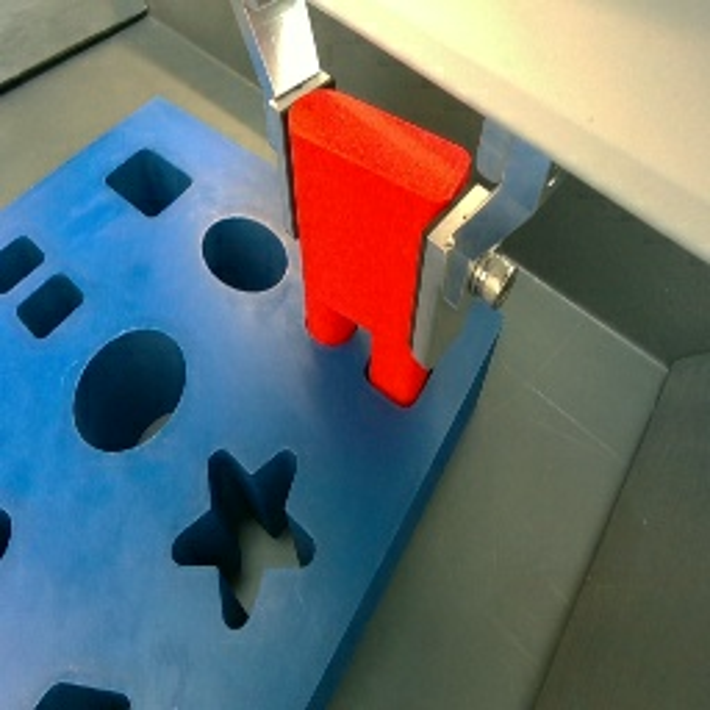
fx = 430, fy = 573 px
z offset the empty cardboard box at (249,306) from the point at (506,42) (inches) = not visible
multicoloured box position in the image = not in this picture
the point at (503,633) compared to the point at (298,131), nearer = point at (298,131)
